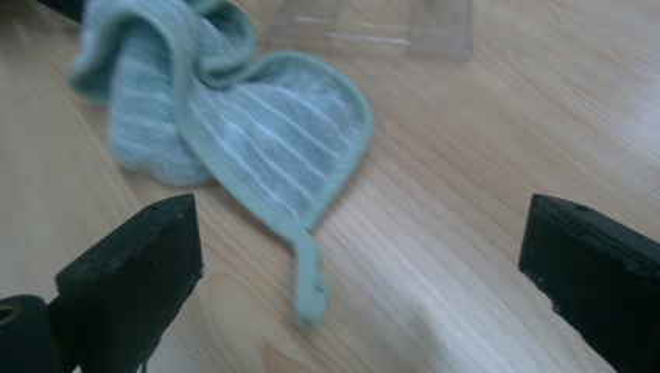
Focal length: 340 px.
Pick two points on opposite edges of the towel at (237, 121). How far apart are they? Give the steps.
Real size ~ 10.5 cm
Opposite edges: (183, 184), (298, 53)
Apparent size = sqrt((298 - 183)**2 + (184 - 53)**2) = 174 px
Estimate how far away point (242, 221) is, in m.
0.175
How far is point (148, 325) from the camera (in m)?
0.067
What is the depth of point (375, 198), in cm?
17.8
